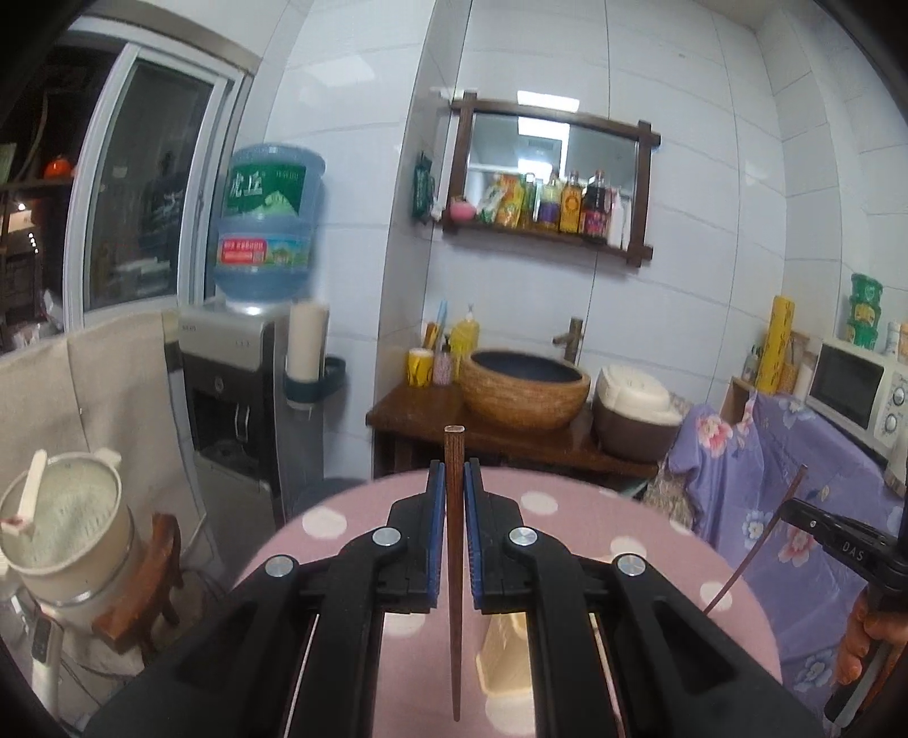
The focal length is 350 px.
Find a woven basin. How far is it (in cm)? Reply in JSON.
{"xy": [512, 388], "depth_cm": 83.6}
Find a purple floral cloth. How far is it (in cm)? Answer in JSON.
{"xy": [742, 467], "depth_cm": 70.9}
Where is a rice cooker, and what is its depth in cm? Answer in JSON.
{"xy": [635, 416], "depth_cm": 73.5}
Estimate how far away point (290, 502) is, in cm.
85.2
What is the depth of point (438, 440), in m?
0.871
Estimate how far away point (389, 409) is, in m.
0.935
